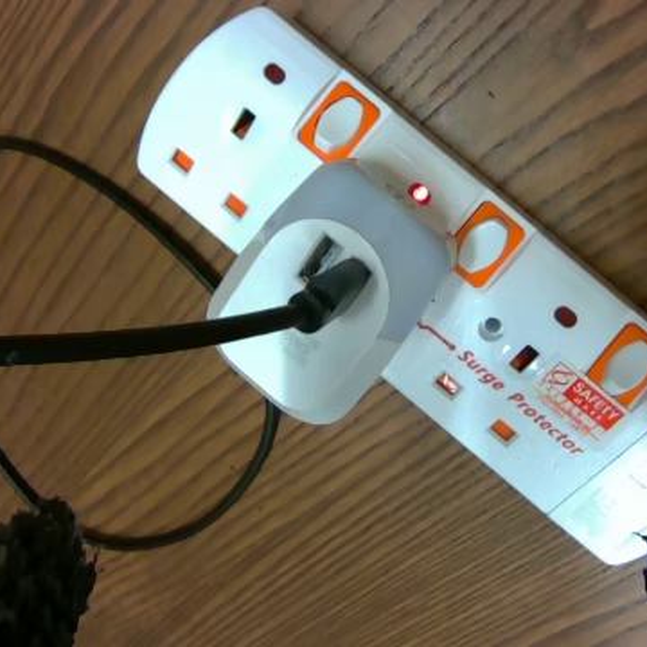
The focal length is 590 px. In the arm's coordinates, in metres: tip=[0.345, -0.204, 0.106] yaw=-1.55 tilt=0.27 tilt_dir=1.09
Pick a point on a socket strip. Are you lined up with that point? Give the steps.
Socket strip: pixel (538, 367)
Where the gripper would land: (452, 353)
Error right in the image ~ 0.025 m
Error up in the image ~ -0.003 m
Image right, in the arm's axes = (cos(yaw), sin(yaw)) = (cos(-1.55), sin(-1.55)) = (0.021, -1.000)
Image up, in the arm's axes = (-sin(yaw), cos(yaw)) = (1.000, 0.021)
Move = error right * image right + error up * image up = 0.025 * (0.021, -1.000) + (-0.003) * (1.000, 0.021) = (-0.002, -0.025) m
New position = tip + move = (0.345, -0.204) + (-0.002, -0.025) = (0.343, -0.229) m
Distance to move = sqrt((-0.002)**2 + (-0.025)**2) = 0.025 m
Lined up (within 0.02 m)? 0.025 >= 0.02, so no
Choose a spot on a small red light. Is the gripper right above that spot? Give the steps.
Small red light: pixel (426, 194)
Where the gripper would land: (452, 353)
Error right in the image ~ -0.010 m
Error up in the image ~ 0.046 m
Image right, in the arm's axes = (cos(yaw), sin(yaw)) = (cos(-1.55), sin(-1.55)) = (0.021, -1.000)
Image up, in the arm's axes = (-sin(yaw), cos(yaw)) = (1.000, 0.021)
Move = error right * image right + error up * image up = -0.010 * (0.021, -1.000) + 0.046 * (1.000, 0.021) = (0.046, 0.011) m
New position = tip + move = (0.345, -0.204) + (0.046, 0.011) = (0.391, -0.193) m
Distance to move = sqrt(0.046**2 + 0.011**2) = 0.047 m
Lined up (within 0.02 m)? 0.047 >= 0.02, so no
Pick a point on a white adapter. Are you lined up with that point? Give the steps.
White adapter: pixel (338, 221)
Where the gripper would land: (452, 353)
Error right in the image ~ -0.025 m
Error up in the image ~ 0.043 m
Image right, in the arm's axes = (cos(yaw), sin(yaw)) = (cos(-1.55), sin(-1.55)) = (0.021, -1.000)
Image up, in the arm's axes = (-sin(yaw), cos(yaw)) = (1.000, 0.021)
Move = error right * image right + error up * image up = -0.025 * (0.021, -1.000) + 0.043 * (1.000, 0.021) = (0.042, 0.026) m
New position = tip + move = (0.345, -0.204) + (0.042, 0.026) = (0.387, -0.178) m
Distance to move = sqrt(0.042**2 + 0.026**2) = 0.049 m
Lined up (within 0.02 m)? 0.049 >= 0.02, so no
